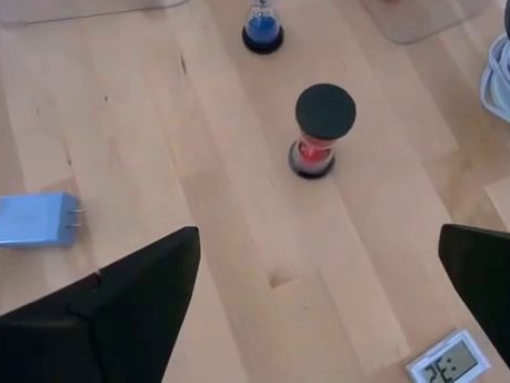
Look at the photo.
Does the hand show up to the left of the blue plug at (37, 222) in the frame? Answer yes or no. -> no
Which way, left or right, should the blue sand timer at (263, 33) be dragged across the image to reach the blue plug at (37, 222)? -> left
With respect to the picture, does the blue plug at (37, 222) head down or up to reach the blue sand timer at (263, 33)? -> up
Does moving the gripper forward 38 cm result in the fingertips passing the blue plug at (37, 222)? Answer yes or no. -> yes
